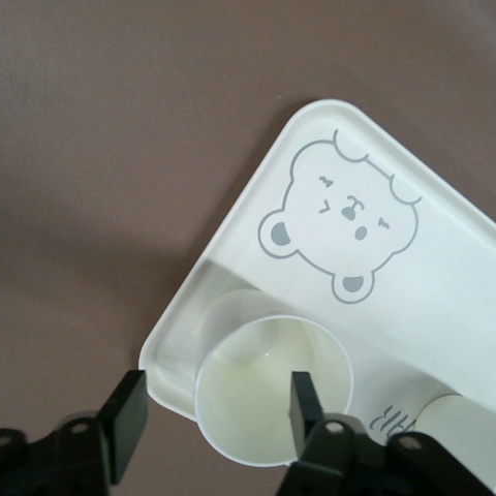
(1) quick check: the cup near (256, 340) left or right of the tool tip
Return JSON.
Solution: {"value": "right"}
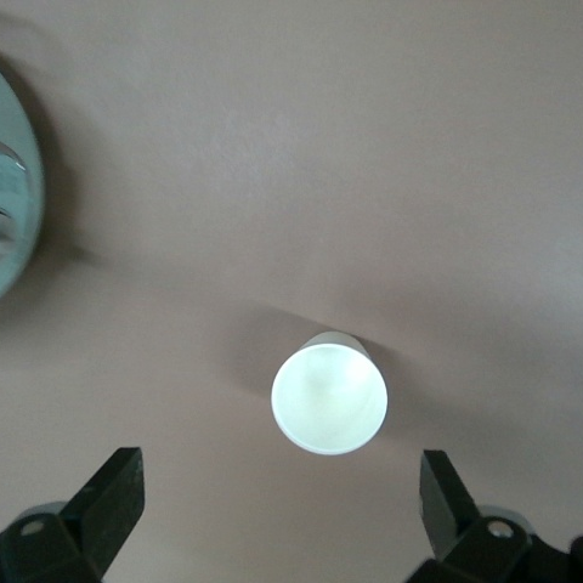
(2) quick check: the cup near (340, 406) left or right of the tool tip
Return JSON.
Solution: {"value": "right"}
